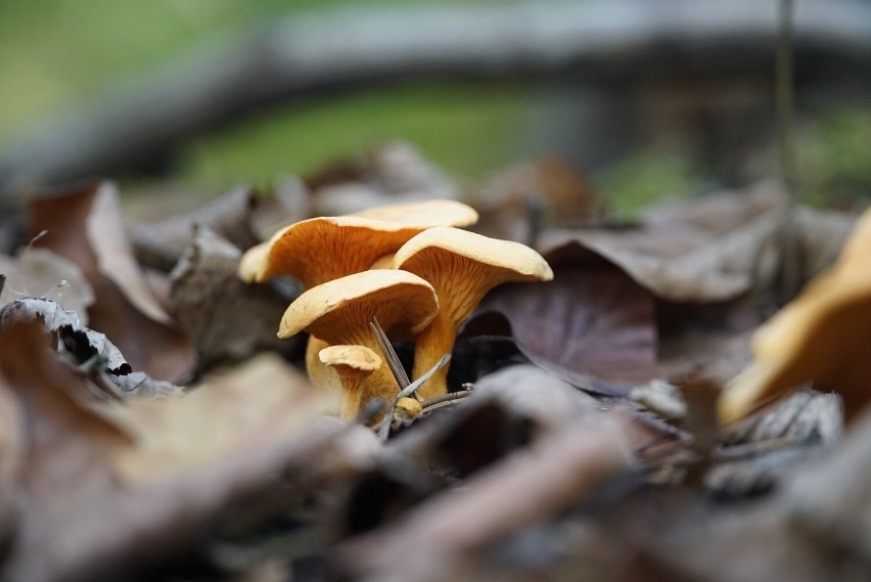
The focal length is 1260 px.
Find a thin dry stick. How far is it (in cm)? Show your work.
Location: (407, 394)
Endpoints: (378, 436), (445, 354)
Size in the image = sqrt((445 - 378)^2 + (436 - 354)^2) = 106 px
Actual size ≈ 1.8 cm
Depth = focal length * actual size / size in the image = 1260 * 1.8 / 106 = 21.4 cm
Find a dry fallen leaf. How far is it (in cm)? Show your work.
Location: (692, 247)
Endpoints: (545, 249), (772, 238)
Size in the image = sqrt((772 - 545)^2 + (249 - 238)^2) = 227 px
Actual size ≈ 5.8 cm
Depth = focal length * actual size / size in the image = 1260 * 5.8 / 227 = 32.2 cm
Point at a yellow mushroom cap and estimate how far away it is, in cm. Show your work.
Location: (346, 241)
Endpoints: (239, 270), (472, 209)
Size in the image = sqrt((472 - 239)^2 + (270 - 209)^2) = 241 px
Actual size ≈ 4.9 cm
Depth = focal length * actual size / size in the image = 1260 * 4.9 / 241 = 25.6 cm
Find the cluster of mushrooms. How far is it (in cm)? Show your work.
Location: (386, 288)
Endpoints: (285, 313), (540, 255)
Size in the image = sqrt((540 - 285)^2 + (313 - 255)^2) = 262 px
Actual size ≈ 5.1 cm
Depth = focal length * actual size / size in the image = 1260 * 5.1 / 262 = 24.5 cm
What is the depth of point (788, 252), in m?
0.32
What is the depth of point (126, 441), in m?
0.18
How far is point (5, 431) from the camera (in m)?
0.19
